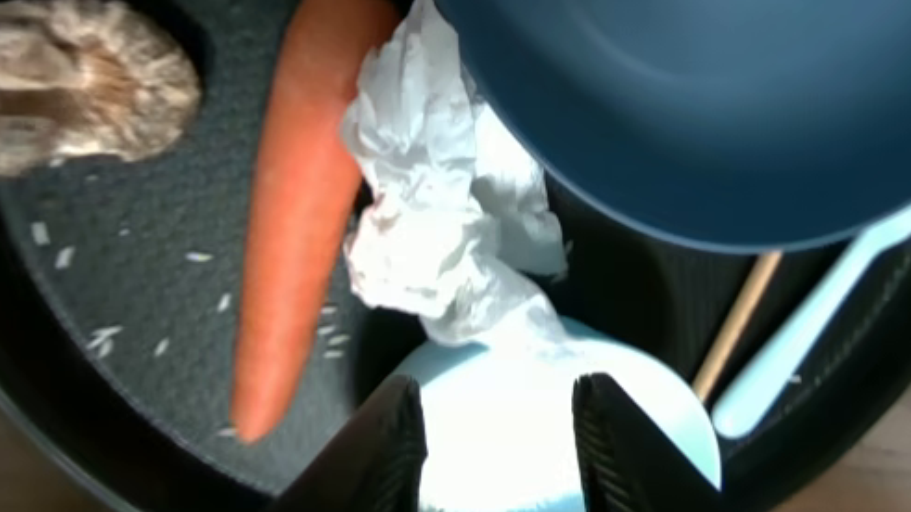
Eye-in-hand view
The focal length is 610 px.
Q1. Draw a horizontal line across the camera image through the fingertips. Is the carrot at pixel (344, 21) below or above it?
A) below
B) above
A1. B) above

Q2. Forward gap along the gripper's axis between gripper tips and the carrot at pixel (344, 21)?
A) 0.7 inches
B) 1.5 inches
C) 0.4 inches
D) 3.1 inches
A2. D) 3.1 inches

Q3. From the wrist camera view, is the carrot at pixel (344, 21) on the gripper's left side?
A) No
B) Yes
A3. B) Yes

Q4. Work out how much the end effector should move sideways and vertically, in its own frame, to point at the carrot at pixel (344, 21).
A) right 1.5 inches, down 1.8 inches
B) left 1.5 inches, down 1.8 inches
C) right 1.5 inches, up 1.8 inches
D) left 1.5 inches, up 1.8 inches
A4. D) left 1.5 inches, up 1.8 inches

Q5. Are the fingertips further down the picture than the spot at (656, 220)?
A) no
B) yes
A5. B) yes

